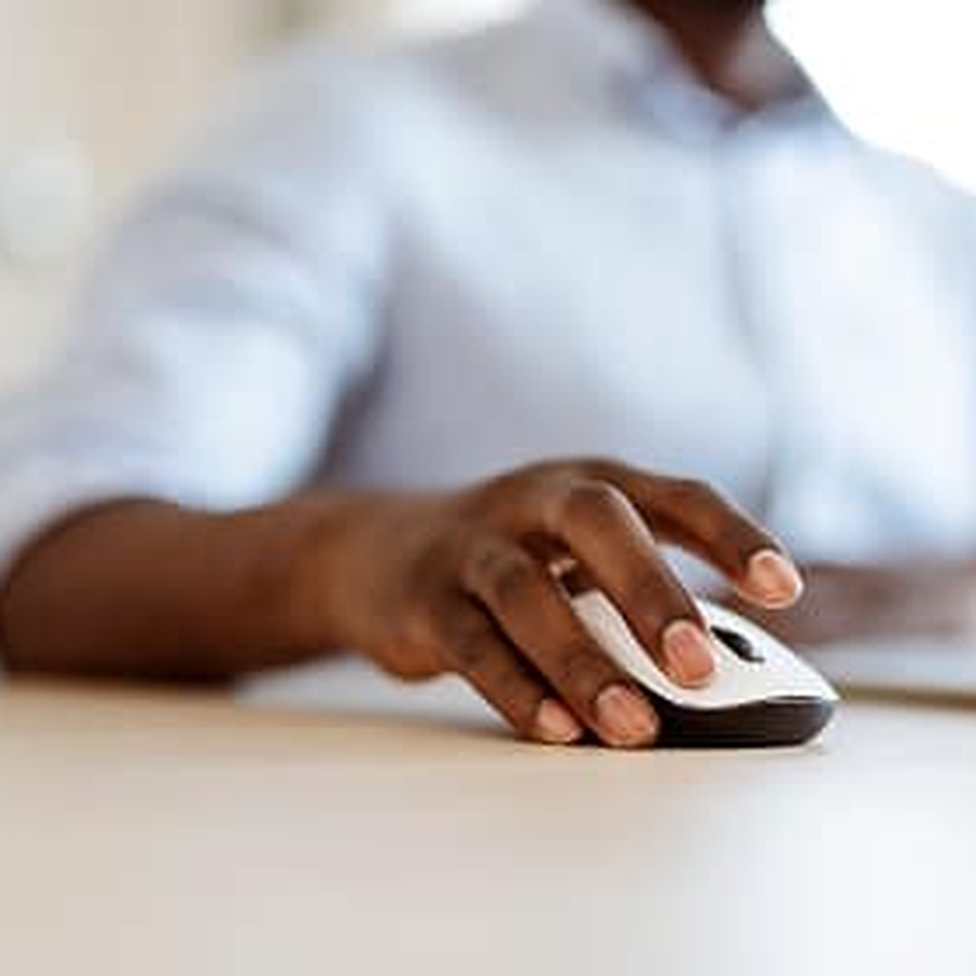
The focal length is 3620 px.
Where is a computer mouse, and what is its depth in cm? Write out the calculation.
Pixel: (736, 690)
Endpoints: (578, 617), (830, 722)
Apparent size = √((830 - 578)² + (722 - 617)²) = 273 px
True size ≈ 8.5 cm
Distance = focal length · true size / apparent size = 3620 · 8.5 / 273 = 112.7 cm
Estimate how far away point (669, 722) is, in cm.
112.9
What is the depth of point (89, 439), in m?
1.591
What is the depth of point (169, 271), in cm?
167.8
